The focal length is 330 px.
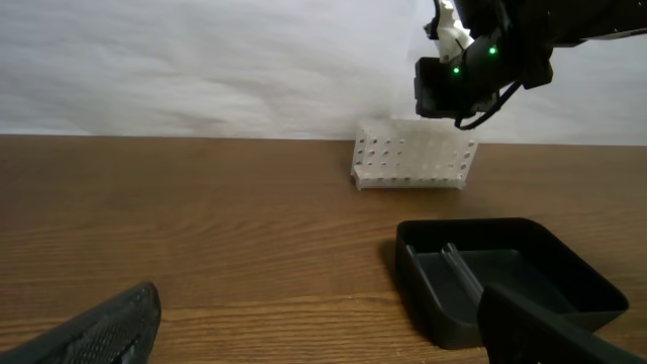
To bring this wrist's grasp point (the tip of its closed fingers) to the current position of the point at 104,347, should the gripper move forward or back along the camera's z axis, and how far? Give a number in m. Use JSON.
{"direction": "back", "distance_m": 0.023}

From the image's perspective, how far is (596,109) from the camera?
712mm

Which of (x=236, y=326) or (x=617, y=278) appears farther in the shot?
(x=617, y=278)

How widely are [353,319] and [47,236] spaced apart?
344 millimetres

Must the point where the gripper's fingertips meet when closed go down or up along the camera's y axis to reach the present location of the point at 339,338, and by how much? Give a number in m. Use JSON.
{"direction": "down", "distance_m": 0.097}

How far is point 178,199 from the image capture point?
0.437m

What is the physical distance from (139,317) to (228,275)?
0.253 meters

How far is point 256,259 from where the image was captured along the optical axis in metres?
0.353

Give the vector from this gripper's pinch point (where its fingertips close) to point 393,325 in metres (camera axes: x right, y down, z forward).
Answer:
(0.069, 0.093, 0.199)

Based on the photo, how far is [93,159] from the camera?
1.690 ft

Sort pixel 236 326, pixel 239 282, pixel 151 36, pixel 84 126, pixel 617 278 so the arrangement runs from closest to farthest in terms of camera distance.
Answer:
pixel 236 326 → pixel 239 282 → pixel 617 278 → pixel 151 36 → pixel 84 126

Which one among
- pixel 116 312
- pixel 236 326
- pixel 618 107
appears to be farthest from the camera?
pixel 618 107

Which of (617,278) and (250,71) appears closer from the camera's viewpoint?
(617,278)

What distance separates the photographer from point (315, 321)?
11.52 inches

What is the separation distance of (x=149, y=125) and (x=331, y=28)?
369mm

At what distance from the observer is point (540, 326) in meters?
0.073

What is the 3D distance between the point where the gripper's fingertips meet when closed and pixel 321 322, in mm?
214

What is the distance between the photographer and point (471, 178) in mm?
563

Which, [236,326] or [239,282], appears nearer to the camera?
[236,326]

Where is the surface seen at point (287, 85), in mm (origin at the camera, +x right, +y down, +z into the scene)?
(-54, -177, 591)

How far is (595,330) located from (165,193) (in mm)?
501

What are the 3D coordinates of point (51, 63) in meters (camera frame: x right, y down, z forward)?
(-0.432, -0.195, 0.526)

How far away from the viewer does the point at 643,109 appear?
0.729 metres

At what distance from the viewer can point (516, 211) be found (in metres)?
0.485

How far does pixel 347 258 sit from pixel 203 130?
39.3 centimetres

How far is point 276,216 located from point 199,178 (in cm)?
14.8

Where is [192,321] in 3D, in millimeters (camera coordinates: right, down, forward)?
(-108, 119, 281)
